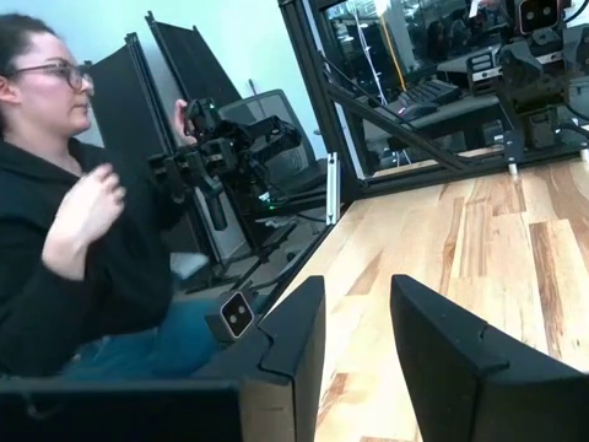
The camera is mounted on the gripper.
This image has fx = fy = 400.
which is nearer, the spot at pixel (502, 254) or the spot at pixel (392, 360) The spot at pixel (392, 360).
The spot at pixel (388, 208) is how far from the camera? 70.6 centimeters or so.
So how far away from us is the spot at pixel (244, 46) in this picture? Maybe 335.3 centimeters.
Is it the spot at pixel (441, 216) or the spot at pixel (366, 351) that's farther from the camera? The spot at pixel (441, 216), I'd say.
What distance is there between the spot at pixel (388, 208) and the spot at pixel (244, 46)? Around 305.6 centimeters.
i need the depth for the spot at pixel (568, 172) That's 57.6 centimeters.
